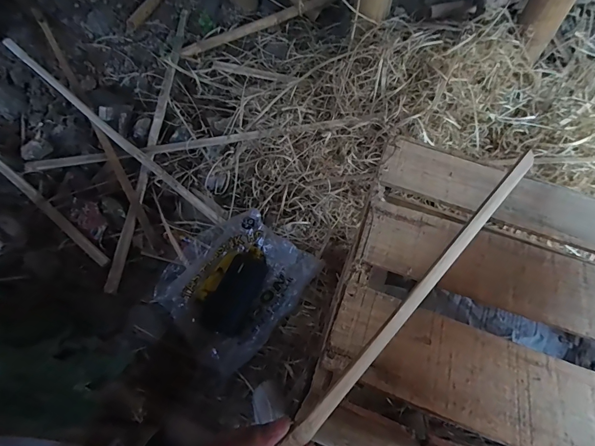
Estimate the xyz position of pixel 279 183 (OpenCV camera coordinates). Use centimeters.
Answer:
(-4.6, -9.8, 88.3)

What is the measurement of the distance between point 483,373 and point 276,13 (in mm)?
1168

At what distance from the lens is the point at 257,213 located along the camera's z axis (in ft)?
2.536

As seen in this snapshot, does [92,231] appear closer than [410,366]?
No

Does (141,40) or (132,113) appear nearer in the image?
(132,113)

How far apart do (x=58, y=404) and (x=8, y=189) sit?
1.890ft

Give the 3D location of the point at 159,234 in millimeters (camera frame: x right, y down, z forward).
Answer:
(-315, 26, 810)

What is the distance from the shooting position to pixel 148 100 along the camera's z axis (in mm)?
1032

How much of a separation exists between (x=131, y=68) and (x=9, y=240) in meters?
0.777

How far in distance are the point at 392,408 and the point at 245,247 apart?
41.8 centimetres

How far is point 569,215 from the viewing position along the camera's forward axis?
0.441 m

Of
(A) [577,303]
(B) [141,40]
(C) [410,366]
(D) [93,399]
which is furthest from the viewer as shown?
(B) [141,40]

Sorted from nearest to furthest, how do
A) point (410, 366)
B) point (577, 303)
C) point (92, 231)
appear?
point (410, 366) < point (577, 303) < point (92, 231)

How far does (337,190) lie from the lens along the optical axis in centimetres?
84.0

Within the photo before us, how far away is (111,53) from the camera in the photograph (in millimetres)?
1092

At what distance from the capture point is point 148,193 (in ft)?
2.833

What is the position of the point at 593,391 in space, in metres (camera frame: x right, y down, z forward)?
(0.270, 0.154, 0.323)

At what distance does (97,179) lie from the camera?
877mm

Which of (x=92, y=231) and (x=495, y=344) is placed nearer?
(x=495, y=344)

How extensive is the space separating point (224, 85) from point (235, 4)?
1.179 ft

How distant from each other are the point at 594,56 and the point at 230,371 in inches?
46.66

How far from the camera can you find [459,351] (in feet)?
1.099

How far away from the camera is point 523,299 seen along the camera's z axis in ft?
1.209
